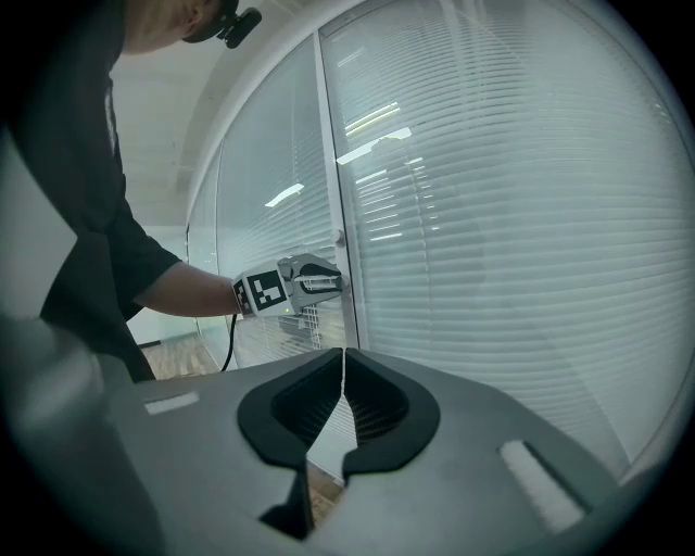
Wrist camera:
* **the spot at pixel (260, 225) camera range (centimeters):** 56.6
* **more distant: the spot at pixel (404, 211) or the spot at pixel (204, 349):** spot at pixel (204, 349)
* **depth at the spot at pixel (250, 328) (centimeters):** 67.1
